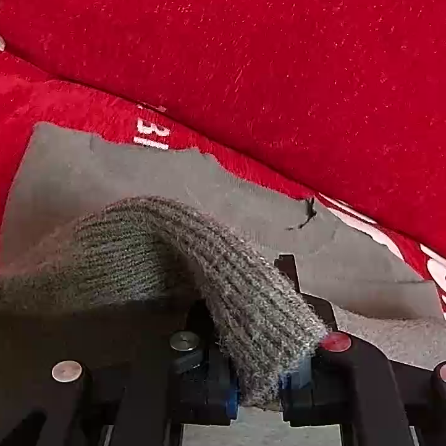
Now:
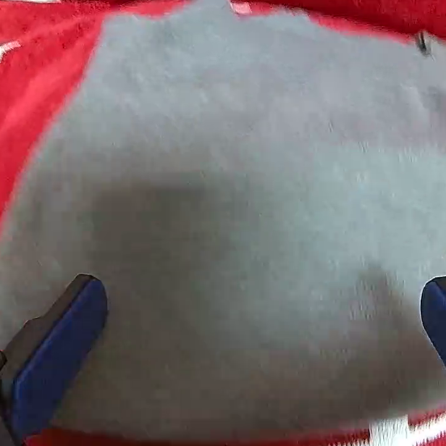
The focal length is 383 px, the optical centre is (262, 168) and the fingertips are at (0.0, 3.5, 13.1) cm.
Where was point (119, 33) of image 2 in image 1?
[48, 141]
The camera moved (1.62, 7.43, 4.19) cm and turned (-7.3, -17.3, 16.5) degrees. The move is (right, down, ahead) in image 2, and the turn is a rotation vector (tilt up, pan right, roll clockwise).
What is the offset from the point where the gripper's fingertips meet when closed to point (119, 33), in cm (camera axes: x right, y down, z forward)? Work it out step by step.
In image 1: (48, 141)
Lens distortion: too large to triangulate
Depth by eye ≈ 22.2 cm
Right of the camera ≈ -9.2 cm
Down from the camera ≈ -8.7 cm
Offset = (right, down, depth) − fingertips = (-9.2, -8.7, 22.2) − (0.0, 3.5, 13.1) = (-9.2, -12.2, 9.1) cm
Would the fingertips close on that exact spot? no
